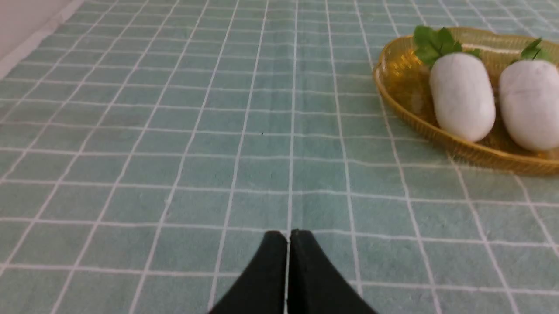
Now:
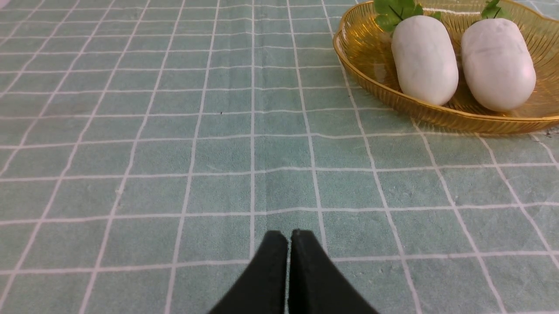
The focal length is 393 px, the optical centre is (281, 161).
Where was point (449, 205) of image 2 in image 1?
[480, 239]
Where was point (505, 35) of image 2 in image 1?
[543, 79]
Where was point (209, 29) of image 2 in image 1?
[254, 52]
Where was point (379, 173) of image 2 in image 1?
[412, 203]
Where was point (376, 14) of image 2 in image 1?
[416, 47]
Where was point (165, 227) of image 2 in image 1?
[208, 238]
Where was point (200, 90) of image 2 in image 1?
[243, 111]
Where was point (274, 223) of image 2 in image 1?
hidden
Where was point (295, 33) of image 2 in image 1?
[335, 60]
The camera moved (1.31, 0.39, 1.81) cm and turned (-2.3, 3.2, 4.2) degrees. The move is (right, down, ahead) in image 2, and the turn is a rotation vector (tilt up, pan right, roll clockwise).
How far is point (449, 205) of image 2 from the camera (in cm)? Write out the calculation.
In image 1: (480, 239)
Lens distortion: small
Without the rotation = (480, 239) rotated by (2.3, -3.2, -4.2) degrees = (456, 207)
Shift in x = 456 - 449 = 7 px, too small to triangulate
Estimated depth ≈ 28.5 cm
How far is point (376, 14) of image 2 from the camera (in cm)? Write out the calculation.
In image 1: (416, 47)
Lens distortion: small
Without the rotation = (416, 47) rotated by (2.3, -3.2, -4.2) degrees = (384, 23)
Shift in y = 23 - 14 = 9 px, too small to triangulate
Estimated depth ≈ 44.9 cm
